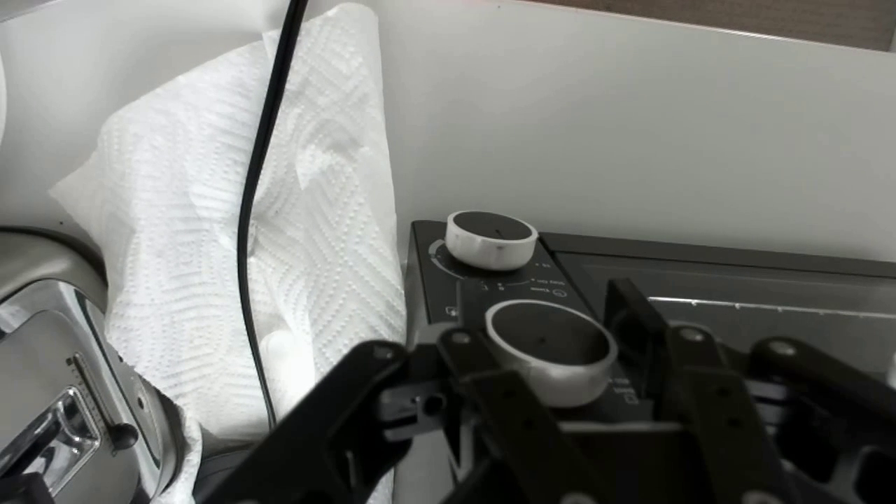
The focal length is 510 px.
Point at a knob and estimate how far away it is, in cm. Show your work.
Pixel: (490, 239)
Opposite edges: (446, 232), (533, 250)
Apparent size = √((533 - 446)² + (250 - 232)²) = 89 px
Actual size ≈ 4.0 cm
Distance from the camera = focal length × actual size / apparent size = 510 × 4.0 / 89 = 22.9 cm
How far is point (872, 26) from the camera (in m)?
1.086
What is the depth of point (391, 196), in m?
0.240
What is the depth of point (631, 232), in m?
0.335
